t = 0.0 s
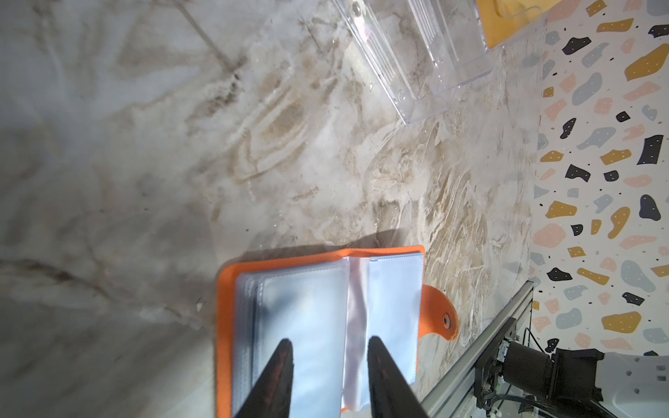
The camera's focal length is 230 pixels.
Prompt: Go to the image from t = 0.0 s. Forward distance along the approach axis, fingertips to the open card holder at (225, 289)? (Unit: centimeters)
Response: 1.9 cm

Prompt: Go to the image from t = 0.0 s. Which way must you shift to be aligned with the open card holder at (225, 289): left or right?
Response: left

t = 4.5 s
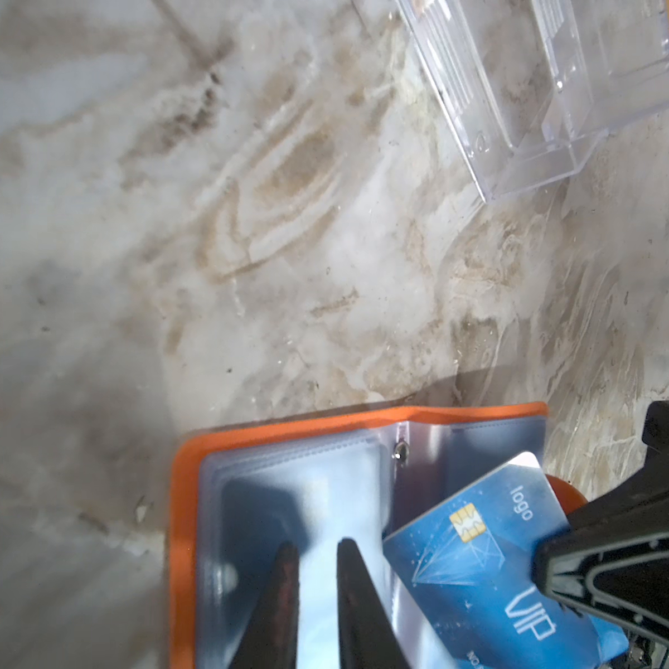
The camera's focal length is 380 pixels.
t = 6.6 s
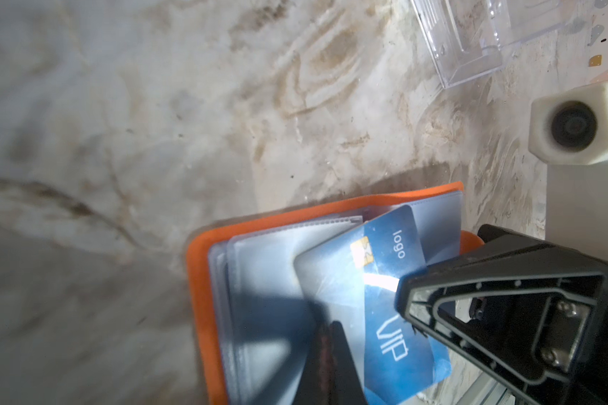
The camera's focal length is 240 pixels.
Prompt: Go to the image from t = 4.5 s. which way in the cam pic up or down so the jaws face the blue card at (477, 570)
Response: down

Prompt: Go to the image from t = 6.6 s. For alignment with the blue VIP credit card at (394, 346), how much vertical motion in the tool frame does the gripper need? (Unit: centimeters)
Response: 1.5 cm down

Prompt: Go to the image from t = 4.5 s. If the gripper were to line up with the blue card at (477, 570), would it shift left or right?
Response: right

